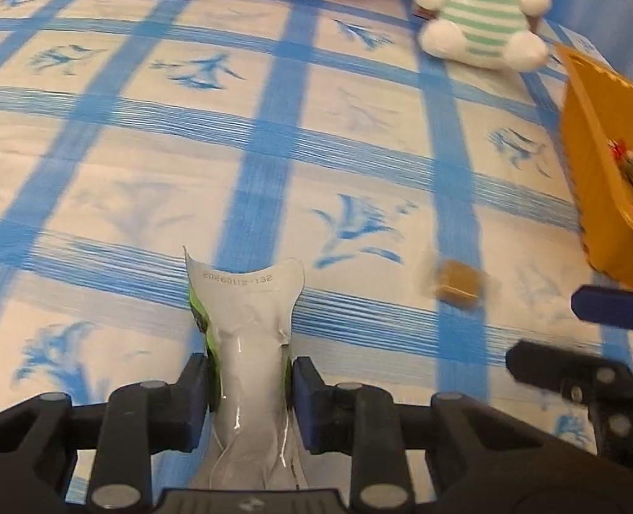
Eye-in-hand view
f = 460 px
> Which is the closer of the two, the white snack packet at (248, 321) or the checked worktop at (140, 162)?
The white snack packet.
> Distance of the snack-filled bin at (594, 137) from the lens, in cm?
24.3 cm.
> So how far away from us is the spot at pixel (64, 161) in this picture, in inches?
9.3 in.
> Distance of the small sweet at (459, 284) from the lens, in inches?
9.1 in.
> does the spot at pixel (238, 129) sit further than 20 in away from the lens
No.
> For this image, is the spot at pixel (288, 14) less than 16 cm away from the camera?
No.
